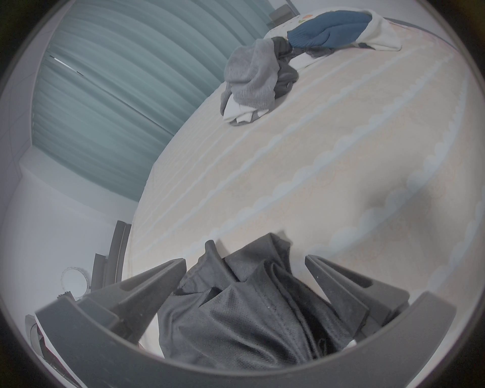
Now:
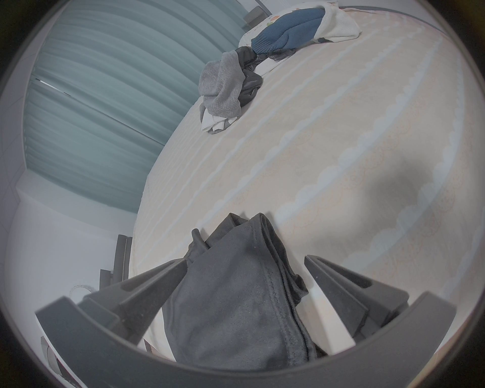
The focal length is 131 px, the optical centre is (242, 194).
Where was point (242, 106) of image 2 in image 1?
[276, 98]
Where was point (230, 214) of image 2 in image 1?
[270, 235]
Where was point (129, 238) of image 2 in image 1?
[128, 225]
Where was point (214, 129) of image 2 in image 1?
[238, 120]
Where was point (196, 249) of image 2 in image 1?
[210, 265]
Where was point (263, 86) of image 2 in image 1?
[299, 81]
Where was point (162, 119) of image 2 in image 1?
[174, 107]
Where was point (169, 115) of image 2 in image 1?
[181, 104]
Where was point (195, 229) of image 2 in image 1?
[210, 241]
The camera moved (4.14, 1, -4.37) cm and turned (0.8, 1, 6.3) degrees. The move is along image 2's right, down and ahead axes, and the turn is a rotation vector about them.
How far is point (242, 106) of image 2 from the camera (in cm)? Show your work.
In image 1: (276, 98)
Lens distortion: too large to triangulate
Estimated depth: about 27.9 cm
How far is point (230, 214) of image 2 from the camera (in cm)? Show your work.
In image 1: (270, 235)
Lens distortion: small
Without the rotation = (270, 235) rotated by (-0.8, -1, -6.3) degrees = (272, 234)
Disparity in x = 272 - 230 = 42 px
Pixels from centre = 272 - 242 = 30 px
Depth = (focal length * move right - pixels from centre * move ahead) / disparity = (131 * 4.14 - 30 * (-4.37)) / 42 = (542.34 - (-131.1)) / 42 = 673.44 / 42 = 16.0 cm
